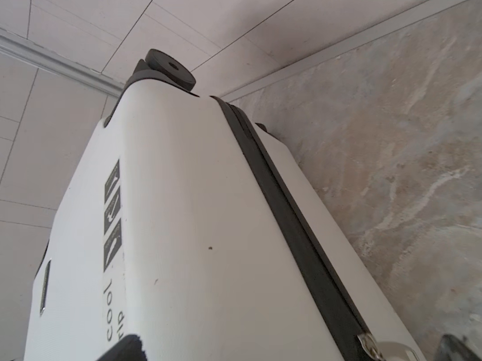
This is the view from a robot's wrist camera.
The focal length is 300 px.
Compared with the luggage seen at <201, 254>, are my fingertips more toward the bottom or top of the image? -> The fingertips are nearer the bottom of the image than the luggage seen at <201, 254>.
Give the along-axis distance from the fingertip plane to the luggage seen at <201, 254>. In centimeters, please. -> 6.9 centimeters from the fingertips.
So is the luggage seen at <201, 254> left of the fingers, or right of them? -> For the luggage seen at <201, 254>, it's left.
